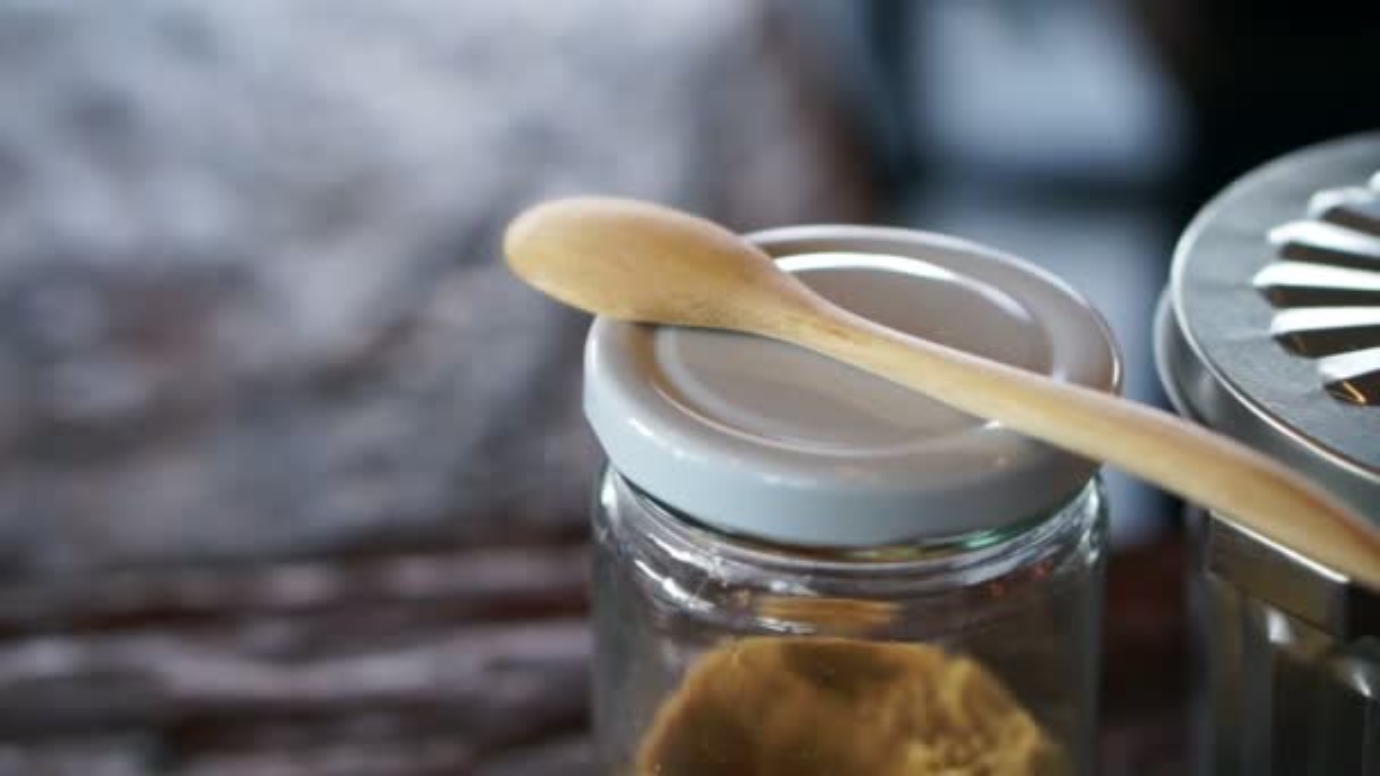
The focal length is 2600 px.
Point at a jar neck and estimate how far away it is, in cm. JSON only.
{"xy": [865, 561], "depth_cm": 32.4}
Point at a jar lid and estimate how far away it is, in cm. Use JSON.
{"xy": [838, 414], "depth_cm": 32.8}
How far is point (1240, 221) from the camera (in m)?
0.395
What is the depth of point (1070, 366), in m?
0.334
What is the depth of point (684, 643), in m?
0.360
